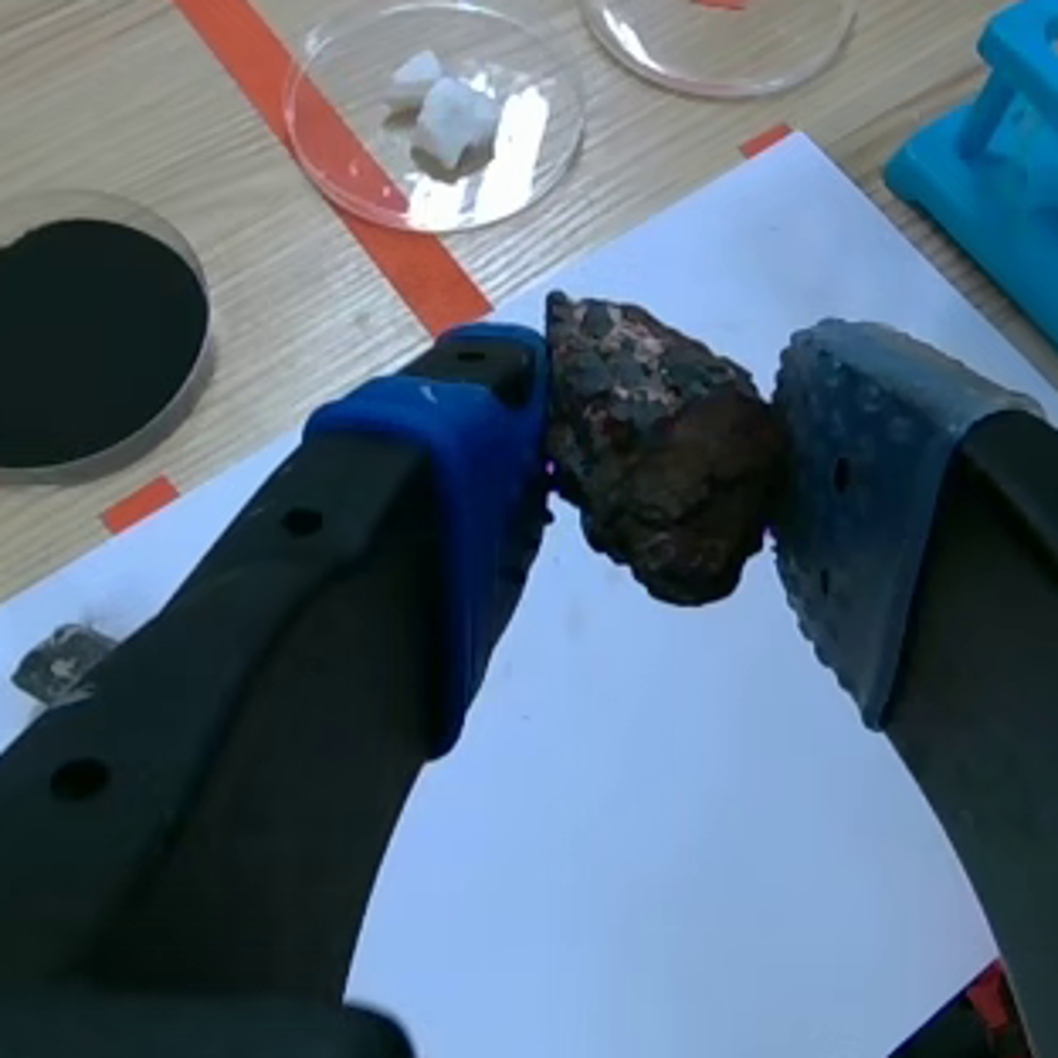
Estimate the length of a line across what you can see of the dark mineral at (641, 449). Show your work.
True span ≈ 2.5 cm
Edge pixels: (544, 447), (784, 453)
Span in pixels = √((784 - 544)² + (453 - 447)²) = 240 px
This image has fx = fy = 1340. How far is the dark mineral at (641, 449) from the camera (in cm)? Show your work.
Depth = focal length · true span / span in pixels = 1340 · 2.5 / 240 = 14.0 cm
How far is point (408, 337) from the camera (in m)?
0.38
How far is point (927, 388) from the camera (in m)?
0.12
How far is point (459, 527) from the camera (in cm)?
11.6
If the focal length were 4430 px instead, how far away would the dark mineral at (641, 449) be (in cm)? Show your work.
Depth = focal length · true span / span in pixels = 4430 · 2.5 / 240 = 46.1 cm
